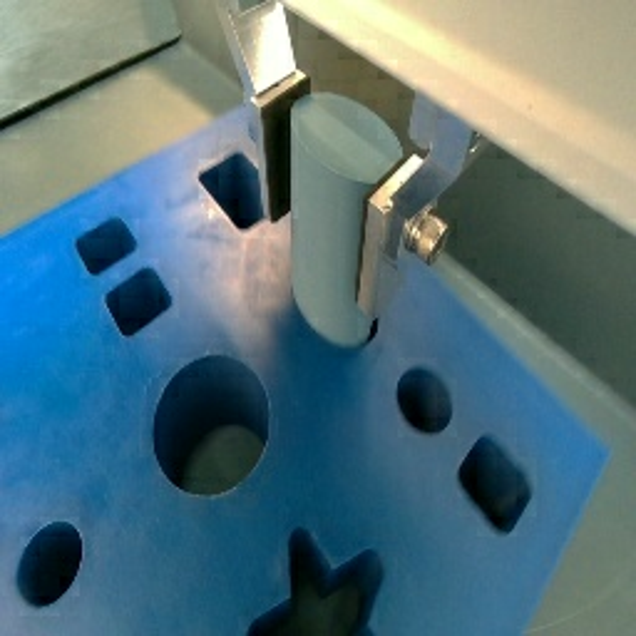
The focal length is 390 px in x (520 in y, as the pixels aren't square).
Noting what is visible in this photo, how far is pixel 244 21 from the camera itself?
12.0 cm

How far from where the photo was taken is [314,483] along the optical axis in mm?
137

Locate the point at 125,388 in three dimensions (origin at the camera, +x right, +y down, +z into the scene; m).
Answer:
(-0.071, 0.021, 0.149)

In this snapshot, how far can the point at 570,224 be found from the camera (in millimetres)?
201

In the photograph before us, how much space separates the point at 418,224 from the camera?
0.348ft

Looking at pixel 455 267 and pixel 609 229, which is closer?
pixel 609 229

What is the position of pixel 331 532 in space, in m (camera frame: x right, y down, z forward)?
(0.007, 0.054, 0.130)

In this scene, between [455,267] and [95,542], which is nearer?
[95,542]

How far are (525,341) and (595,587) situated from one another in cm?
9.8

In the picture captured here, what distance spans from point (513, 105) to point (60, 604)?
0.502 feet

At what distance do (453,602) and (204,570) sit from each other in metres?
0.079

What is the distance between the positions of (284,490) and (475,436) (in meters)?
0.074

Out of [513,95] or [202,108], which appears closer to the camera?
[513,95]

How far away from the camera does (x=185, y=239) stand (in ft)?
0.606

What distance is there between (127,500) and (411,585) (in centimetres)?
9.6

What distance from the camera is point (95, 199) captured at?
0.194 m

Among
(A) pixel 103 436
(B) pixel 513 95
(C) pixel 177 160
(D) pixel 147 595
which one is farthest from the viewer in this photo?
(C) pixel 177 160

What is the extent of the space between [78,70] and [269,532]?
13.02 inches

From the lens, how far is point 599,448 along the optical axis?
149 mm

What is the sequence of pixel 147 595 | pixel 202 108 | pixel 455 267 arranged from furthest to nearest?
pixel 202 108
pixel 455 267
pixel 147 595

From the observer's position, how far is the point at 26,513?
0.127 meters

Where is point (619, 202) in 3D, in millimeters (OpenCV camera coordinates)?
(50, -14, 62)

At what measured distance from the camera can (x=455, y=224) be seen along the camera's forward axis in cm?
24.2
